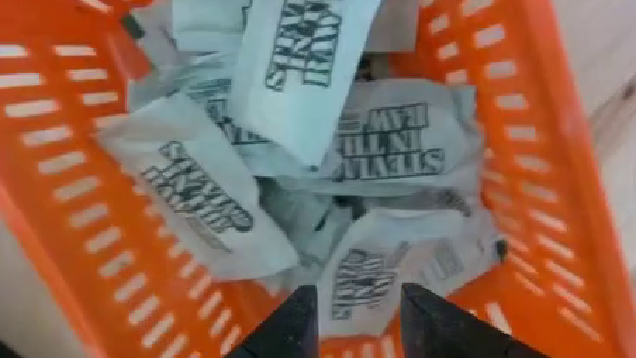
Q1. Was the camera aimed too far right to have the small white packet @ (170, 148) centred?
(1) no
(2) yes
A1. (2) yes

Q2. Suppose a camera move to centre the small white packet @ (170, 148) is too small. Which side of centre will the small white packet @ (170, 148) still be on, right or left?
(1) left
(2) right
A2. (1) left

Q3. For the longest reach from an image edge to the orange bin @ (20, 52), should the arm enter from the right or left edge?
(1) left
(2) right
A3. (2) right

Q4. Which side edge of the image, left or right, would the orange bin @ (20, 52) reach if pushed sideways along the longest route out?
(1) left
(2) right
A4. (2) right

